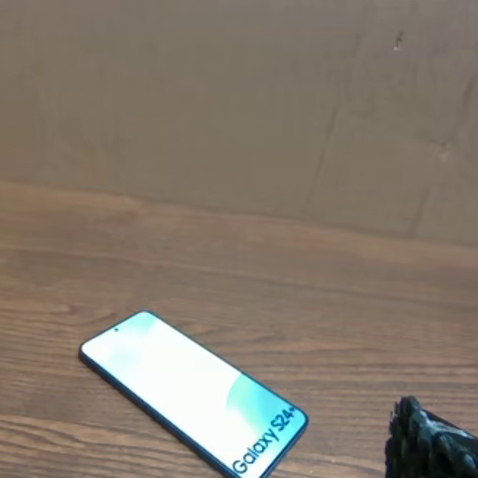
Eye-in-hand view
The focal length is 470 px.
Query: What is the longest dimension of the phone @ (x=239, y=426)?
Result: About 15.7 cm
